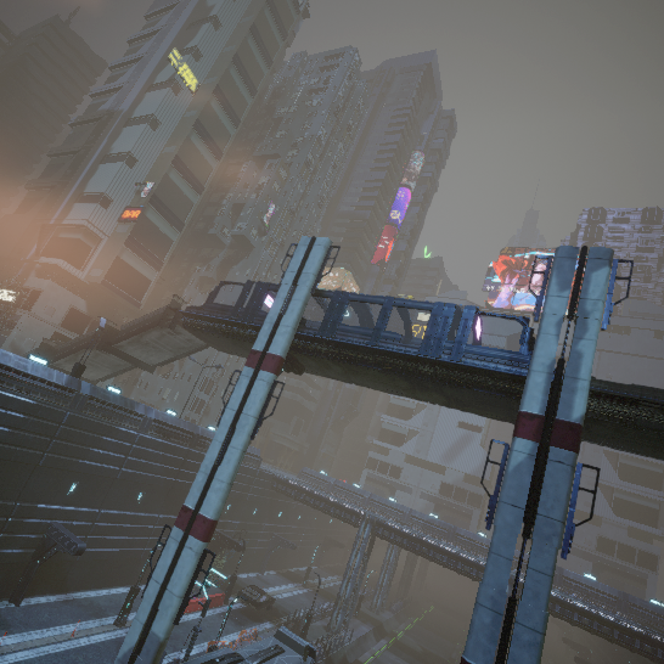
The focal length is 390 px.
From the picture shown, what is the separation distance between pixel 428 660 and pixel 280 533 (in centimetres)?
2249

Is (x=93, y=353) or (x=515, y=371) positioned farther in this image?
(x=93, y=353)

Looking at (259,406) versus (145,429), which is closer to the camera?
(259,406)

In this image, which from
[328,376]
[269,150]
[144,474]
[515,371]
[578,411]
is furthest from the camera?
[269,150]

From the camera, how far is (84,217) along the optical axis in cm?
4285

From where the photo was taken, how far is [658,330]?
75.4 m

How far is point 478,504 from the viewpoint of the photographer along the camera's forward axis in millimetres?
72832

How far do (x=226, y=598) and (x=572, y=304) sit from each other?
3712cm

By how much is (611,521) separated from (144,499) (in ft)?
239

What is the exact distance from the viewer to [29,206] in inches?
2042

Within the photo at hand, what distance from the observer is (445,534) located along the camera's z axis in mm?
50050

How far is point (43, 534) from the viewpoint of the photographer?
2414 cm

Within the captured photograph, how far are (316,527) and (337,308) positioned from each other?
49.9 metres

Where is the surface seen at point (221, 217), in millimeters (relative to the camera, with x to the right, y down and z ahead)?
(-17849, -18222, 62937)

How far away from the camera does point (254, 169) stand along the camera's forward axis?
220 ft

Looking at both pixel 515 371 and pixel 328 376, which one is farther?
pixel 328 376

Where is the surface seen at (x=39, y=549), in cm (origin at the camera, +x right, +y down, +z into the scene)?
(-1894, 1406, 2347)

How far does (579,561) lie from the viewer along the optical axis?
63.8 meters

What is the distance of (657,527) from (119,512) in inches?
3163

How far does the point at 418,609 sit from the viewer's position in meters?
64.0

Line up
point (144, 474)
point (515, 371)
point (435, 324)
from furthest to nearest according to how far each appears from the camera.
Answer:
point (144, 474), point (435, 324), point (515, 371)

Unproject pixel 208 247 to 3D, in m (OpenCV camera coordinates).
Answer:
(-21.01, -14.04, 65.72)

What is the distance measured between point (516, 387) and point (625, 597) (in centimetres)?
4284
